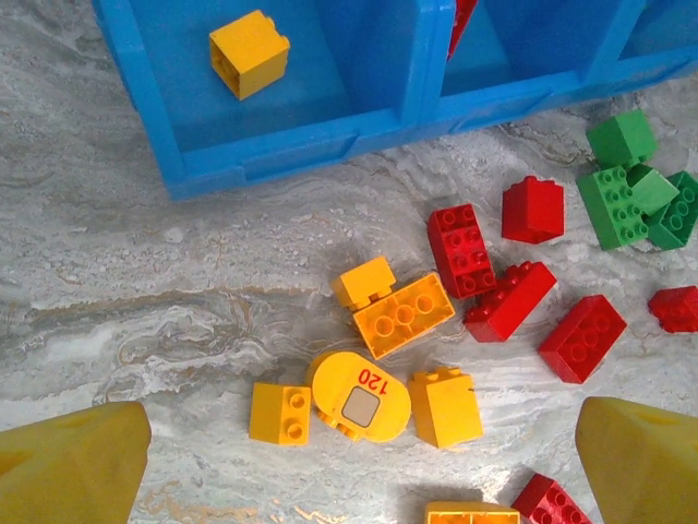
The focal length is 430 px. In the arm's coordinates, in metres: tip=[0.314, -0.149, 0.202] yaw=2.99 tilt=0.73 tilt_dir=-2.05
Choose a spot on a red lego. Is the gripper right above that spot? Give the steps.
Red lego: pixel (575, 348)
Spot straight below the gripper: (284, 388)
Error right in the picture: about 0.208 m
Error up in the picture: about 0.023 m
Picture right, in the arm's axes = (cos(yaw), sin(yaw)) = (cos(2.99), sin(2.99)) = (-0.989, 0.151)
Picture up, in the arm's axes = (-sin(yaw), cos(yaw)) = (-0.151, -0.989)
Move = error right * picture right + error up * picture up = 0.208 * (-0.989, 0.151) + 0.023 * (-0.151, -0.989) = (-0.209, 0.009) m
Goal = tip + move = (0.314, -0.149) + (-0.209, 0.009) = (0.105, -0.140) m
Distance to move = sqrt((-0.209)^2 + 0.009^2) = 0.209 m
Lined up (within 0.02 m)? 0.209 >= 0.02, so no
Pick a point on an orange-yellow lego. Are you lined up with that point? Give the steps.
Orange-yellow lego: pixel (444, 403)
Spot straight below the gripper: (284, 388)
Error right in the picture: about 0.097 m
Error up in the picture: about -0.011 m
Picture right, in the arm's axes = (cos(yaw), sin(yaw)) = (cos(2.99), sin(2.99)) = (-0.989, 0.151)
Picture up, in the arm's axes = (-sin(yaw), cos(yaw)) = (-0.151, -0.989)
Move = error right * picture right + error up * picture up = 0.097 * (-0.989, 0.151) + (-0.011) * (-0.151, -0.989) = (-0.094, 0.026) m
Goal = tip + move = (0.314, -0.149) + (-0.094, 0.026) = (0.220, -0.123) m
Distance to move = sqrt((-0.094)^2 + 0.026^2) = 0.098 m
Lined up (within 0.02 m)? 0.098 >= 0.02, so no
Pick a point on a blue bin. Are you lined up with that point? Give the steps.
Blue bin: pixel (369, 82)
Spot straight below the gripper: (284, 388)
Error right in the picture: about 0.046 m
Error up in the picture: about 0.191 m
Picture right, in the arm's axes = (cos(yaw), sin(yaw)) = (cos(2.99), sin(2.99)) = (-0.989, 0.151)
Picture up, in the arm's axes = (-sin(yaw), cos(yaw)) = (-0.151, -0.989)
Move = error right * picture right + error up * picture up = 0.046 * (-0.989, 0.151) + 0.191 * (-0.151, -0.989) = (-0.074, -0.182) m
Goal = tip + move = (0.314, -0.149) + (-0.074, -0.182) = (0.240, -0.331) m
Distance to move = sqrt((-0.074)^2 + (-0.182)^2) = 0.196 m
Lined up (within 0.02 m)? 0.196 >= 0.02, so no
